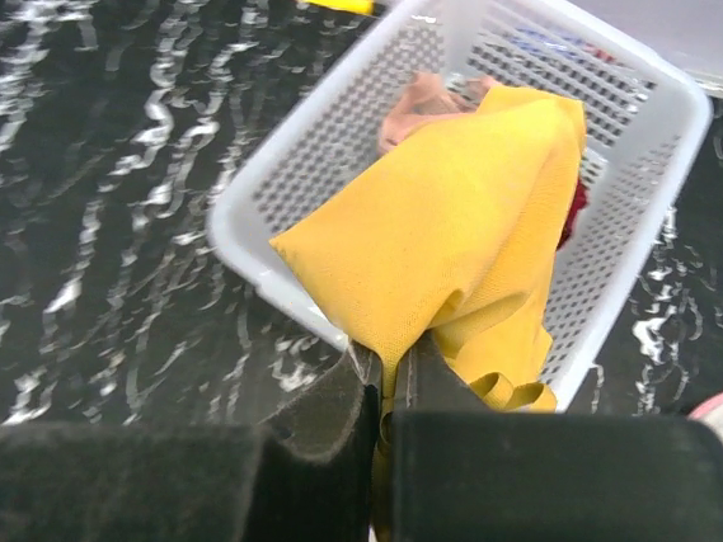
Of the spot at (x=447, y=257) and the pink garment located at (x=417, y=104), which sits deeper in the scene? The pink garment located at (x=417, y=104)
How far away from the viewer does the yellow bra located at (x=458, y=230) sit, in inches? Approximately 4.7 in
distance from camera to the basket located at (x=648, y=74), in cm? Approximately 44.0 cm
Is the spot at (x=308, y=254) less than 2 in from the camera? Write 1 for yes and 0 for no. 0
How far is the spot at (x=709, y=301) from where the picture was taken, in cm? Approximately 46.9 cm
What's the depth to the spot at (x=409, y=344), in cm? Approximately 11.5 cm
